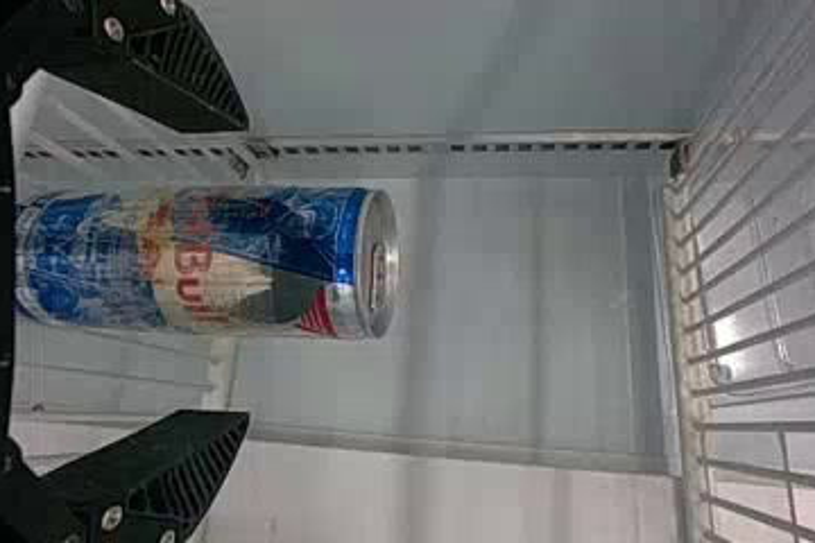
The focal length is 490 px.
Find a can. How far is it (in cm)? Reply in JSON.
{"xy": [229, 261], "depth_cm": 15.1}
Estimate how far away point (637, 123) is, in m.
0.281
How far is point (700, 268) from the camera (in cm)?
26.0
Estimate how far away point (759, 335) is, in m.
0.193
